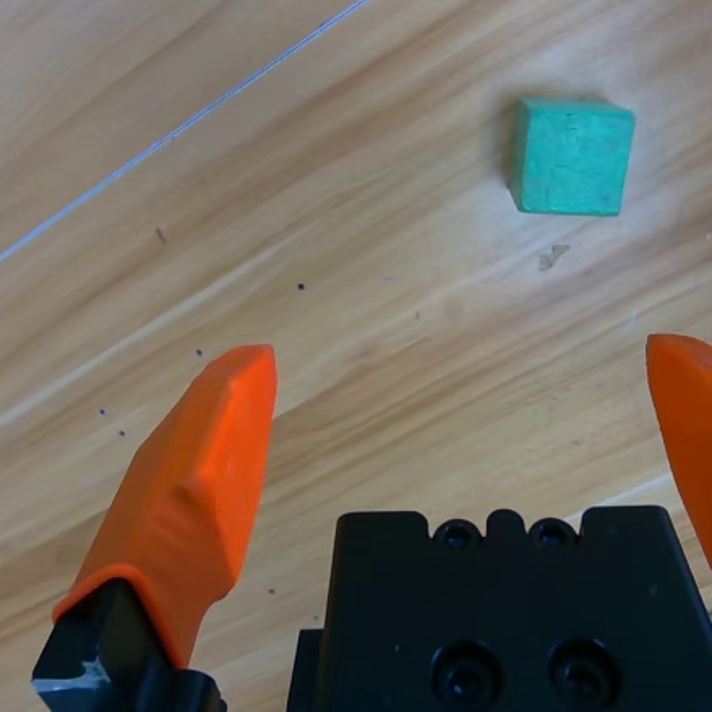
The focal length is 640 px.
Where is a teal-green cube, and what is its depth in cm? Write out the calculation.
Location: (573, 143)
Edge pixels: (516, 155), (628, 161)
Size in the image = sqrt((628 - 516)**2 + (161 - 155)**2) = 112 px
True size ~ 4.3 cm
Depth = focal length * true size / size in the image = 640 * 4.3 / 112 = 24.6 cm
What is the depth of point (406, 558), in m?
0.073
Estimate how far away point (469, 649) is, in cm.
6.4
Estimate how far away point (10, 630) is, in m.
0.420
